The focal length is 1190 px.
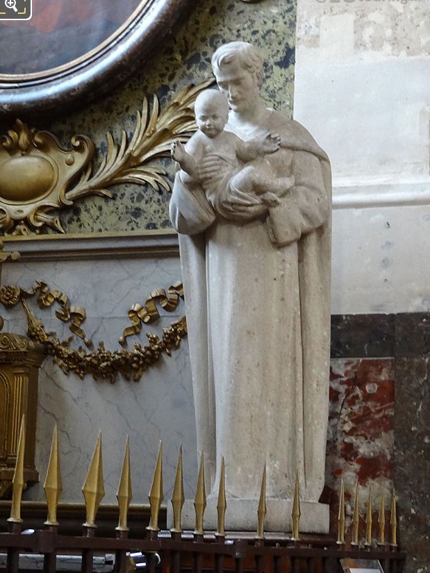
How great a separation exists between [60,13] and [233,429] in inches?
100

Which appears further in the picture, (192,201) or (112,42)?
(112,42)

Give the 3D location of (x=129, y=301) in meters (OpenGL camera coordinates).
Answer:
(-0.37, -0.07, -5.12)

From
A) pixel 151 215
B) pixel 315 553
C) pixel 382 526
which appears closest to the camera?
pixel 315 553

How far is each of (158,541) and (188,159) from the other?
1.43m

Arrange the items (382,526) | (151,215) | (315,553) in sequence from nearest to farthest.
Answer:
(315,553) < (382,526) < (151,215)

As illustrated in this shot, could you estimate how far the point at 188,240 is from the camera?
406 cm

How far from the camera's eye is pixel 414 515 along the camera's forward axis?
433cm

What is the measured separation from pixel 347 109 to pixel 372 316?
862 millimetres

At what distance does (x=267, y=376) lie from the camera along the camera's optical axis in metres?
3.85

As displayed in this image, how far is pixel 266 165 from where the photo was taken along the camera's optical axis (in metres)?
3.89

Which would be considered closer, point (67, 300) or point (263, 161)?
point (263, 161)

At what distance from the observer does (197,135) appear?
3.91 metres

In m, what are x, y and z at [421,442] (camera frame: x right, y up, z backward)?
(0.76, -0.58, -4.38)

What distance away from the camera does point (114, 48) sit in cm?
529

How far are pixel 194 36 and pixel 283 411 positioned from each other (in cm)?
207

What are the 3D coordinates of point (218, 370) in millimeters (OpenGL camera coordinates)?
(11, -274, -3882)

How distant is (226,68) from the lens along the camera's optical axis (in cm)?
403

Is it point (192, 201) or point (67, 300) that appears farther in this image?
point (67, 300)

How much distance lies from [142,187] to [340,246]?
3.38 feet

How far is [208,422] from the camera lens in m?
3.98

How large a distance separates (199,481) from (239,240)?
108 centimetres

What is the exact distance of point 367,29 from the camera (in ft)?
15.8
